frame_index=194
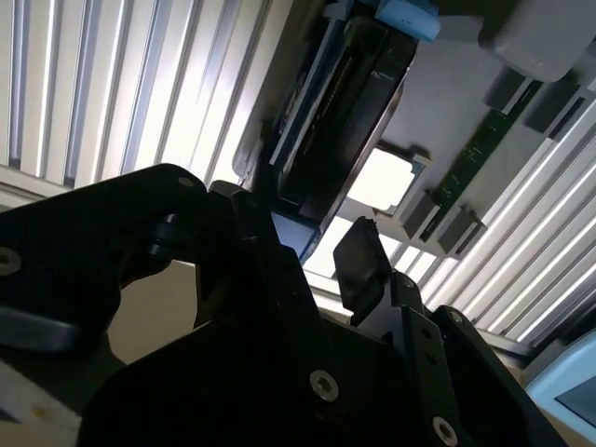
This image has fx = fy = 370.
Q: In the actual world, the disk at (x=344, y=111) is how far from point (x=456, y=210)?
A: 216 millimetres
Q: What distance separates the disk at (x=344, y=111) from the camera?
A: 114 millimetres
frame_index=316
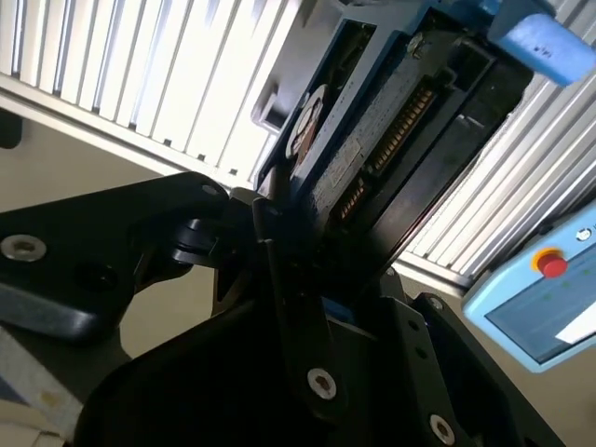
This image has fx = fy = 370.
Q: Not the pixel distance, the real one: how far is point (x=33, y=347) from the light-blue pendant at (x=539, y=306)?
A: 588 millimetres
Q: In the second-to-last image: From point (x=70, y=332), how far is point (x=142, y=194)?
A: 43 millimetres
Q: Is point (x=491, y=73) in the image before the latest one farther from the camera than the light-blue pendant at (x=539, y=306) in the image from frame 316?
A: No
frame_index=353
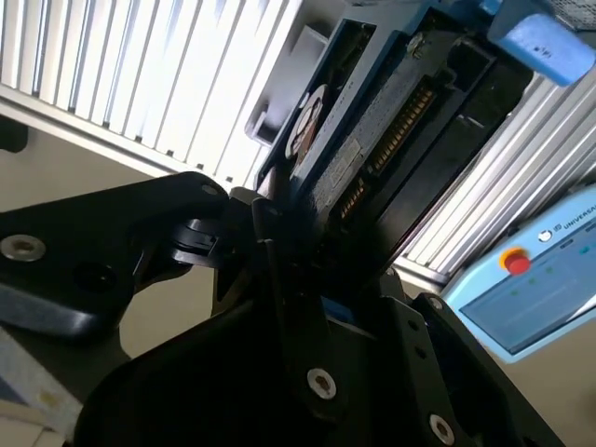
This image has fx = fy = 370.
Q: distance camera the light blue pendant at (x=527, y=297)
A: 548 millimetres
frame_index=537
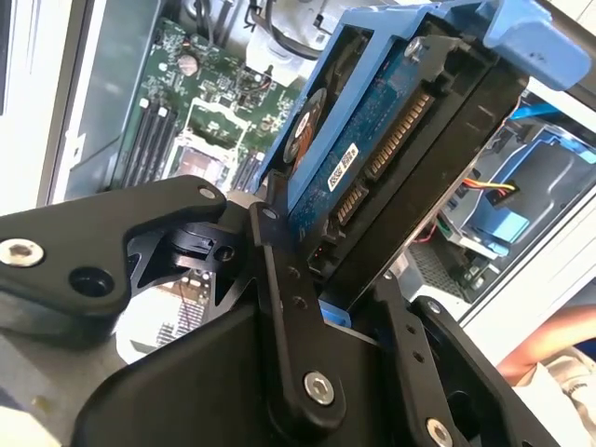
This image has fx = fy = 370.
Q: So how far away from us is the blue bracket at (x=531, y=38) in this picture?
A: 74 millimetres
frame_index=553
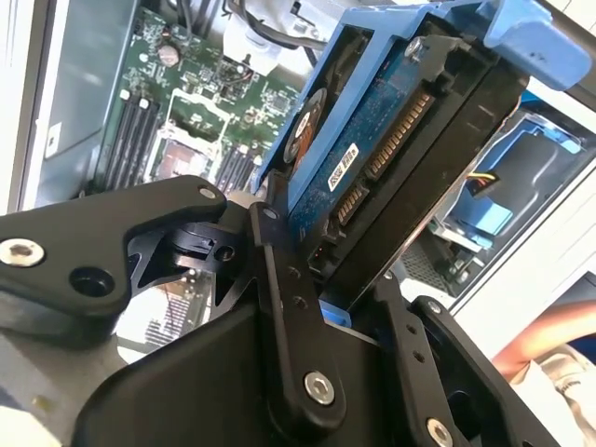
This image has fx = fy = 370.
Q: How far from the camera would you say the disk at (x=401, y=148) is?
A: 95 millimetres
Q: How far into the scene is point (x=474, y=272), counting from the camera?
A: 374 millimetres
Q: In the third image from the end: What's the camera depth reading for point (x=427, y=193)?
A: 98 millimetres
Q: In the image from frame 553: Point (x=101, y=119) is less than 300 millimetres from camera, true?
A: No
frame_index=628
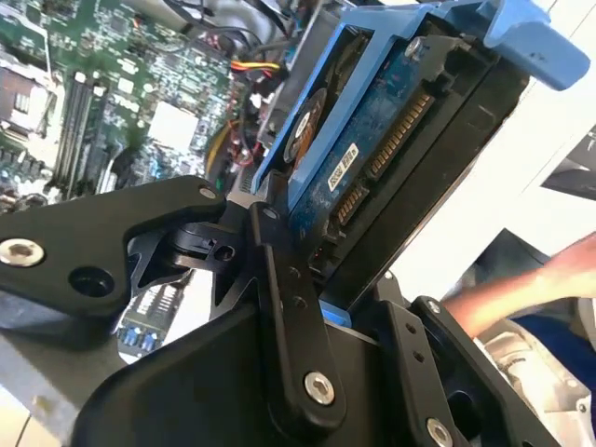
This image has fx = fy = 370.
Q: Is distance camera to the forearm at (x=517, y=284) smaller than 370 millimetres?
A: No
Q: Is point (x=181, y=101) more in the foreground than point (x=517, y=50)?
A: No
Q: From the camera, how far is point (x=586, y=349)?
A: 1011 millimetres
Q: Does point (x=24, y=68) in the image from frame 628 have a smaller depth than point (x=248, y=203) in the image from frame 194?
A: No
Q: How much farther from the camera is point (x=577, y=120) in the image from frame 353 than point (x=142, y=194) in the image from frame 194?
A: 345 millimetres
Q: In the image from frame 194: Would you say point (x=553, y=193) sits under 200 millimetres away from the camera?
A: No
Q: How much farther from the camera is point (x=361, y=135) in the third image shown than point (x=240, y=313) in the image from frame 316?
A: 30 millimetres
